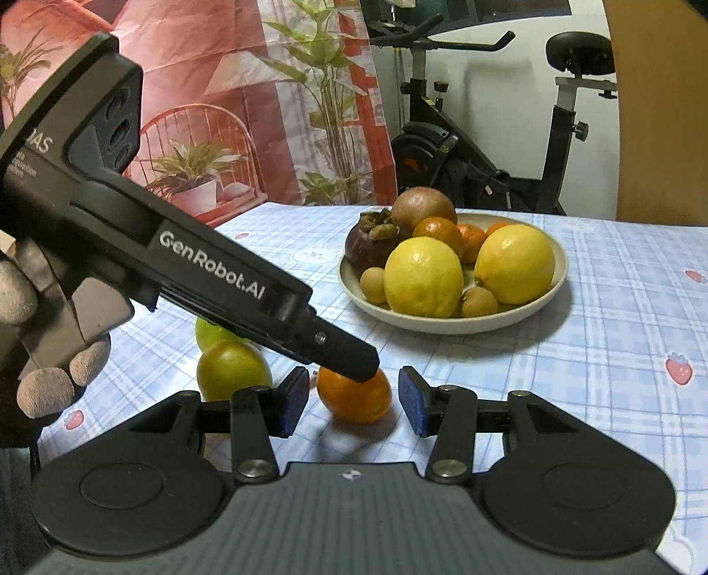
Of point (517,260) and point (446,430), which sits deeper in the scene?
Point (517,260)
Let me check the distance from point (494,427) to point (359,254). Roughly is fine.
About 19 cm
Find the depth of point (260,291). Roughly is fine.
About 9 cm
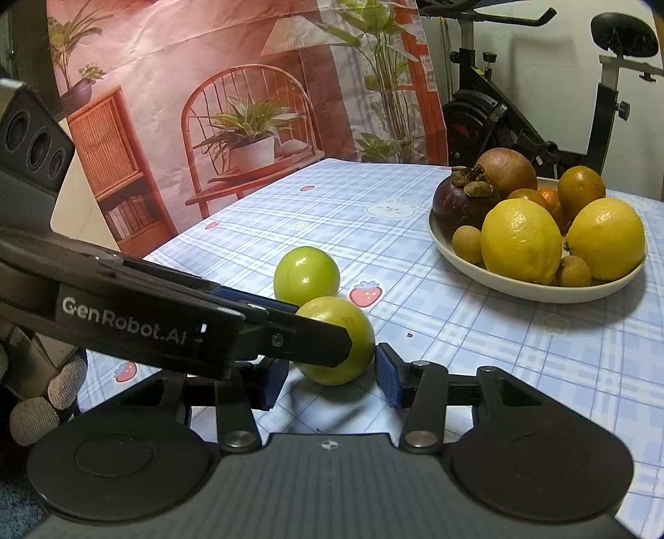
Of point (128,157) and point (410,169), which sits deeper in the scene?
Point (128,157)
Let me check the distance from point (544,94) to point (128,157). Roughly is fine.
About 145 cm
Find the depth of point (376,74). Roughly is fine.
About 85 cm
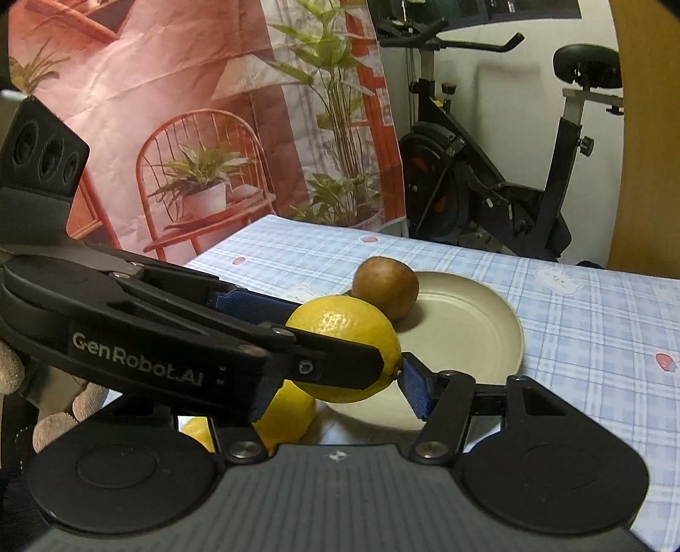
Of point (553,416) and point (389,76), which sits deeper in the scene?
Point (389,76)
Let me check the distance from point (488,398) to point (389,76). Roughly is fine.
About 147 cm
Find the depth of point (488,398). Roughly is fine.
About 9 cm
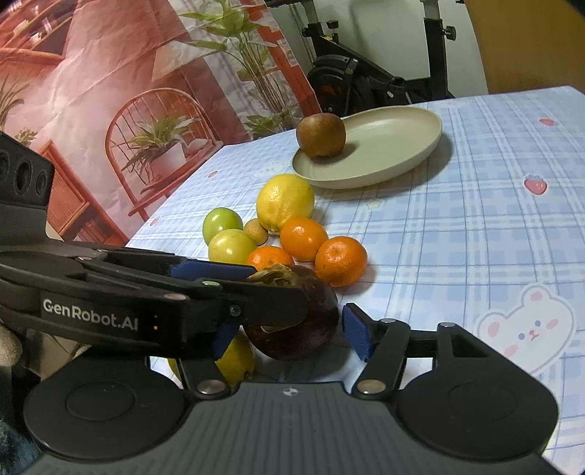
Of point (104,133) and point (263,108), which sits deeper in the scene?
Point (263,108)
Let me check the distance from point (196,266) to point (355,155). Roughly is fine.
About 25 cm
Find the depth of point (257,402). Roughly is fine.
About 5 cm
